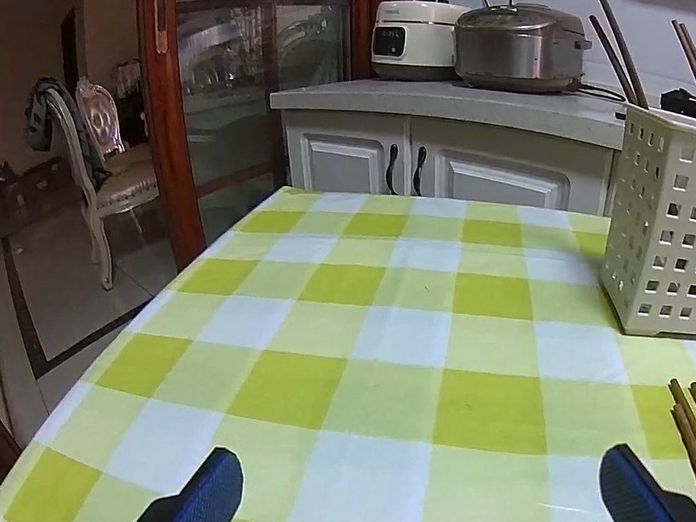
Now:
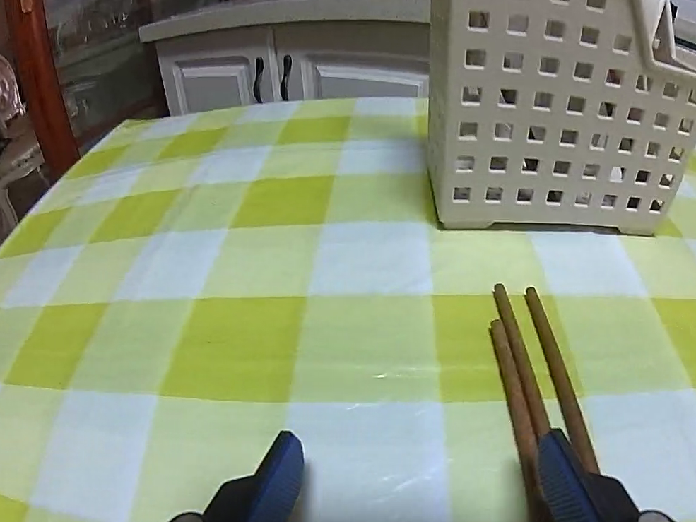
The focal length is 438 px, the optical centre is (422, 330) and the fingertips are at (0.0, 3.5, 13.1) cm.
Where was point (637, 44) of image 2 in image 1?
out of view
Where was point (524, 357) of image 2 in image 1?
out of view
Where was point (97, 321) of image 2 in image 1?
[339, 374]
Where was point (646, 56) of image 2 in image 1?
out of view
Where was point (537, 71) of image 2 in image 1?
out of view
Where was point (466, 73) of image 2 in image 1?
[666, 220]
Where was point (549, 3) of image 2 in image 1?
out of view
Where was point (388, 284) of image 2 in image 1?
[597, 374]
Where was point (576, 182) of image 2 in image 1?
out of view
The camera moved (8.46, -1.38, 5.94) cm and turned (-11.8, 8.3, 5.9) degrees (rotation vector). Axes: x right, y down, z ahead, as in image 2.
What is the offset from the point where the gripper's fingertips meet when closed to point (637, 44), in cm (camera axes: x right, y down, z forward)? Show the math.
Match in image 1: out of view, so can't triangulate
Depth ≈ 15.1 cm
Right of the camera ≈ 9.9 cm
Down from the camera ≈ -13.1 cm
Offset = (right, down, depth) - fingertips = (9.9, -13.1, 15.1) - (0.0, 3.5, 13.1) = (9.9, -16.6, 2.0) cm
Between the fingers? no
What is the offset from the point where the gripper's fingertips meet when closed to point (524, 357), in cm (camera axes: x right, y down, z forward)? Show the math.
Match in image 1: out of view, so can't triangulate
Depth ≈ 17.2 cm
Right of the camera = (x - centre x) * depth / focal length = (524 - 422) * 17.2 / 438 = 4.0 cm
Down from the camera = (y - centre y) * depth / focal length = (357 - 330) * 17.2 / 438 = 1.1 cm
Offset = (right, down, depth) - fingertips = (4.0, 1.1, 17.2) - (0.0, 3.5, 13.1) = (4.0, -2.4, 4.1) cm
Between the fingers? no
